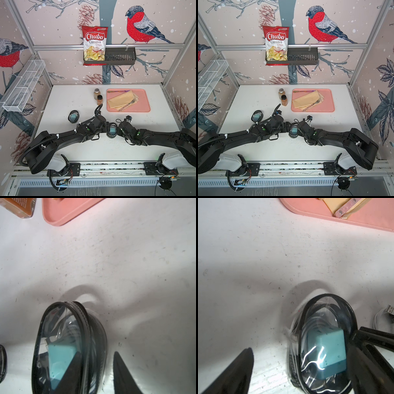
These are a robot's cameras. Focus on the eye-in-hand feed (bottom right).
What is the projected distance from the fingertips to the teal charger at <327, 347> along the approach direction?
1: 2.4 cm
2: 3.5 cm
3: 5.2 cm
2

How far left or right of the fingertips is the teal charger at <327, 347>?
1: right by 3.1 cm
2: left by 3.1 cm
1

